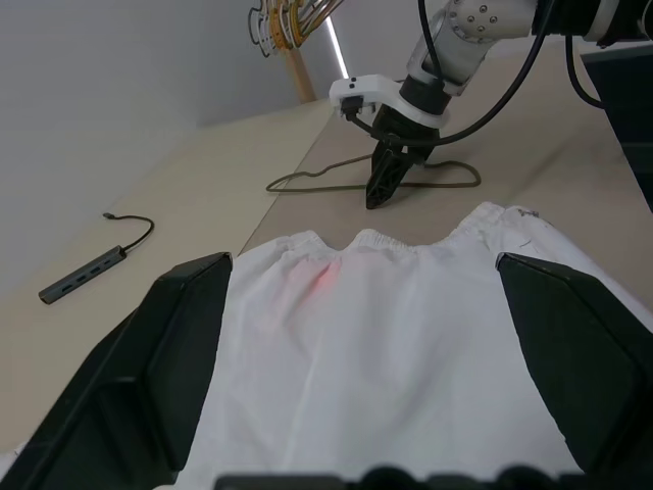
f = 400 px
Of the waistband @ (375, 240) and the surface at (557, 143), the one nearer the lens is the waistband @ (375, 240).
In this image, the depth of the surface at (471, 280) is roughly 0.280 meters.
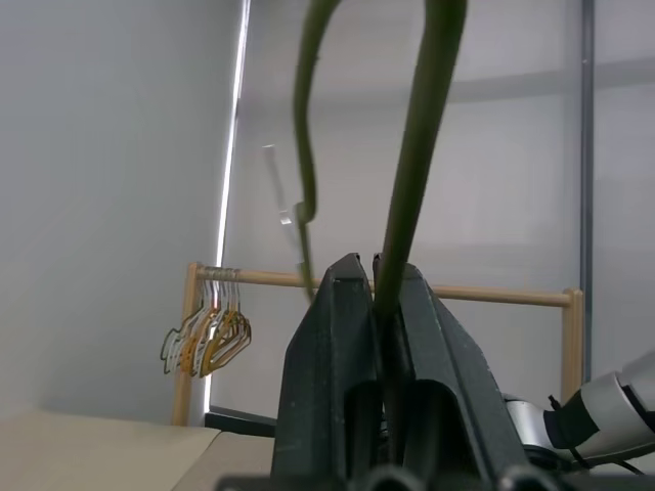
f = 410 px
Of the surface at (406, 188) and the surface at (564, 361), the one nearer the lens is the surface at (406, 188).
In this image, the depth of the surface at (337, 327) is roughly 0.067 meters.
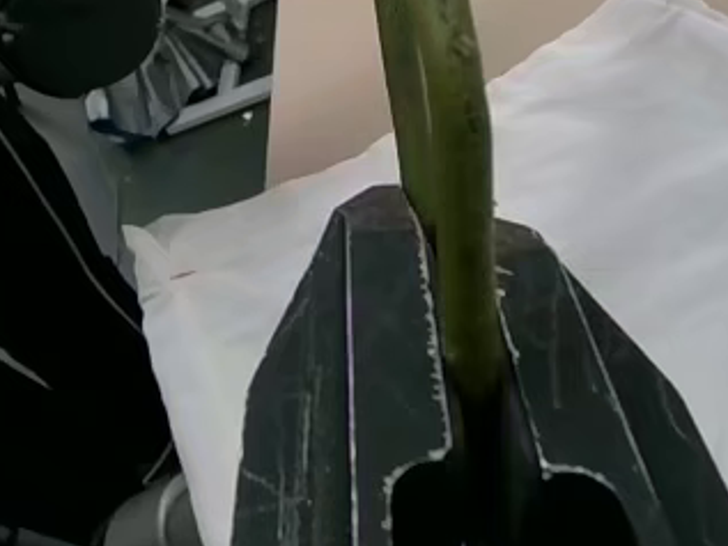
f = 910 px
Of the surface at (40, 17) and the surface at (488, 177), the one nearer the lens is the surface at (488, 177).
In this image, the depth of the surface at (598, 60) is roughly 0.365 meters.
